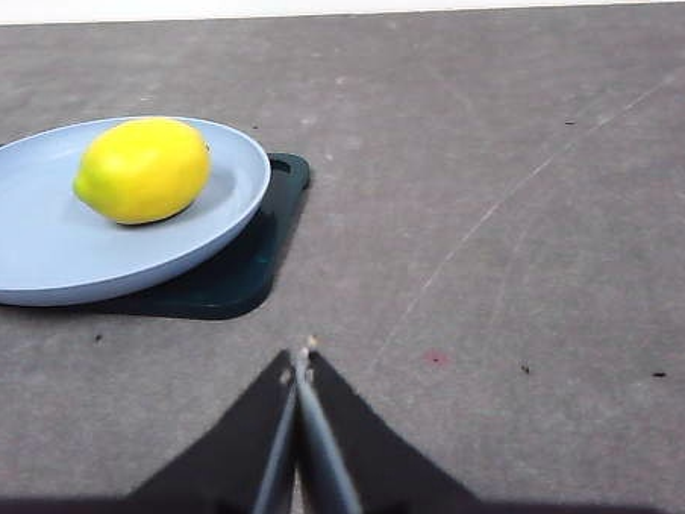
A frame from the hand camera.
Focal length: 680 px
farther from camera: the point at (326, 355) than the point at (99, 40)?
[a] No [b] Yes
a
Q: distance between the point at (326, 355) and the point at (606, 31)?
[a] 0.996 m [b] 0.487 m
b
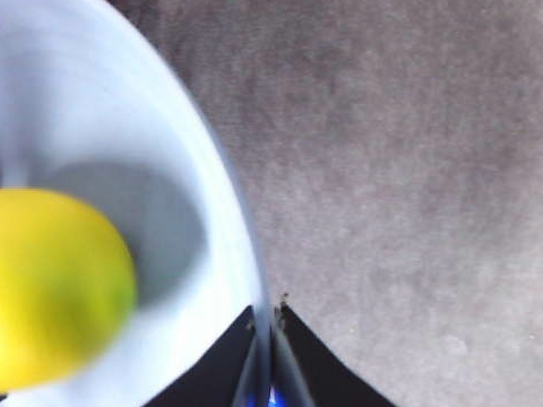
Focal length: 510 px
farther from camera: the point at (88, 144) than the point at (197, 403)?
[a] No [b] Yes
b
Q: distance between the point at (88, 144) and the point at (206, 190)?
[a] 0.048 m [b] 0.032 m
a
